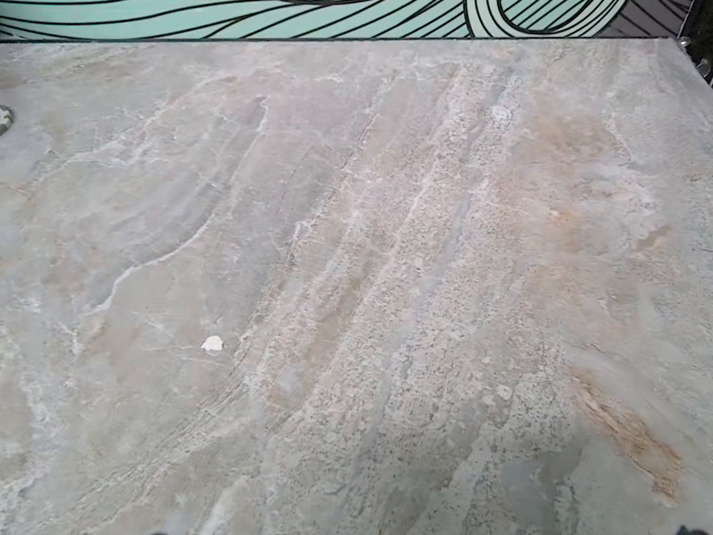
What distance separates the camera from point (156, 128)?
320mm

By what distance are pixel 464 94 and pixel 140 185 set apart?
0.715 feet

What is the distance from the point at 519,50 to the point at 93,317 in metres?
0.351

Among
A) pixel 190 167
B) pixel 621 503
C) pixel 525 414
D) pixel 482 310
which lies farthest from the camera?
pixel 190 167

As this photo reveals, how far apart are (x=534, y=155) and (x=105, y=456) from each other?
26.5 centimetres

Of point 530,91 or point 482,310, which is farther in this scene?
point 530,91

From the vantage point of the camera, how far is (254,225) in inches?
10.49

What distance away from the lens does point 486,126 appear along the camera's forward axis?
1.065 feet

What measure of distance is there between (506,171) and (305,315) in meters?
0.150

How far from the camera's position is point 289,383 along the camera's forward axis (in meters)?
0.206

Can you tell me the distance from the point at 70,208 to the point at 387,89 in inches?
8.18

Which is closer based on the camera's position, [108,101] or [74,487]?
[74,487]

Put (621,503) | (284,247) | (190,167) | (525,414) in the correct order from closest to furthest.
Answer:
(621,503), (525,414), (284,247), (190,167)

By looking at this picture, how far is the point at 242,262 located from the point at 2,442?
110mm

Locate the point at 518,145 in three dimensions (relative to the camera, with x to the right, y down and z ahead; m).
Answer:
(0.104, -0.072, 0.309)

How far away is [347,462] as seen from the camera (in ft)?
0.603

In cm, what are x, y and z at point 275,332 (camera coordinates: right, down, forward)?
(-3.4, 2.7, 22.2)

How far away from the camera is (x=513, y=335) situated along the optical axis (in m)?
0.217

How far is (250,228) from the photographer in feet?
0.867

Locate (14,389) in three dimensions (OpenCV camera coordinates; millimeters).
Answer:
(-131, 44, 208)

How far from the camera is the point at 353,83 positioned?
360 millimetres

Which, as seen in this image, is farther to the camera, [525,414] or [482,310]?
[482,310]

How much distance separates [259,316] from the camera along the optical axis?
0.228m
